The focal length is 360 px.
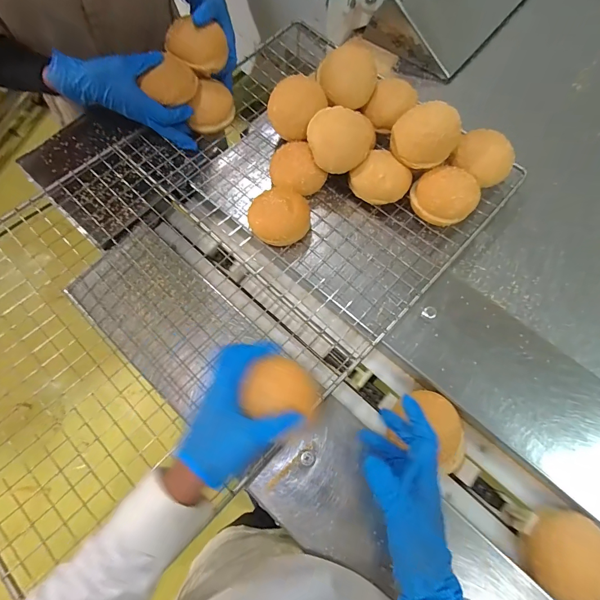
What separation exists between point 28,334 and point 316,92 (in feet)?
1.801

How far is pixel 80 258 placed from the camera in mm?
545

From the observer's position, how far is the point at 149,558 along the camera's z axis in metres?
0.310

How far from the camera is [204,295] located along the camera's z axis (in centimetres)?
52.7

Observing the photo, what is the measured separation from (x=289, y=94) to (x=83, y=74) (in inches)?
11.55

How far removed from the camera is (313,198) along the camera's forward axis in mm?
586

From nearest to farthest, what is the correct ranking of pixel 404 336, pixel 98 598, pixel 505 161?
pixel 98 598
pixel 404 336
pixel 505 161

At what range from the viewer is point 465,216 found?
0.542 metres

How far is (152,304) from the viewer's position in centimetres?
52.7

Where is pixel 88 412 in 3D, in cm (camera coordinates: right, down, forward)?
(-26.7, 14.2, 45.4)

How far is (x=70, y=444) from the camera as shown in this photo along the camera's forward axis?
1.443 ft

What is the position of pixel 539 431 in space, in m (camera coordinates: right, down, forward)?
(0.303, 0.167, 0.456)

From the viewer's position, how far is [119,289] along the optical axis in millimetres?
536

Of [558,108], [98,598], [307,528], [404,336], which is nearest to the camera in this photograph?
[98,598]

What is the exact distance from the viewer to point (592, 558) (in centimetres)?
41.8

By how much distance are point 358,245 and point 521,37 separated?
0.644m

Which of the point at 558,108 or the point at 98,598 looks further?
the point at 558,108

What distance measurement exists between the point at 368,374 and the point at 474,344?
0.151 metres

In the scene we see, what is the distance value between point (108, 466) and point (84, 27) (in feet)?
2.048

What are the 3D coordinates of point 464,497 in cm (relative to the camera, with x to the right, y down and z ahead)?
(21.3, 25.6, 46.8)

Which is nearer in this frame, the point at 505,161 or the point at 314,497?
the point at 314,497

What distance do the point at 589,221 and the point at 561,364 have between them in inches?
10.72
